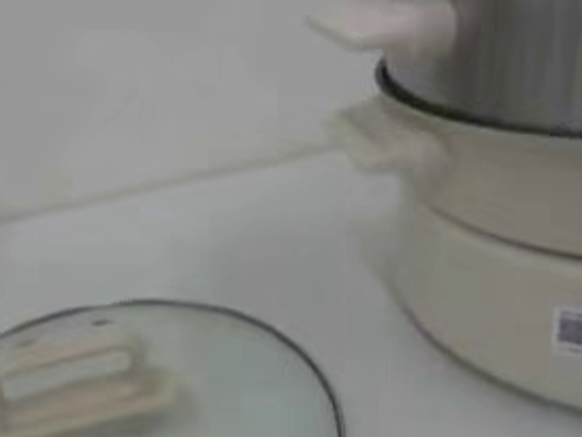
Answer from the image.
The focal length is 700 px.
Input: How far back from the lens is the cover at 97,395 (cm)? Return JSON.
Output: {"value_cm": 35.1}
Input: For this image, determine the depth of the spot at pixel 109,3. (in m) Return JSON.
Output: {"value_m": 0.613}
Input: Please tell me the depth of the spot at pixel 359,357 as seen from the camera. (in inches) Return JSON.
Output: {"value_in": 16.9}
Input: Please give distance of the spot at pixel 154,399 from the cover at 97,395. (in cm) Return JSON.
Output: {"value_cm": 3.1}
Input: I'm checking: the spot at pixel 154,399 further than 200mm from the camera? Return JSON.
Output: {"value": true}
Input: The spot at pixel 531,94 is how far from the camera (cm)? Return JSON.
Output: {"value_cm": 31.5}
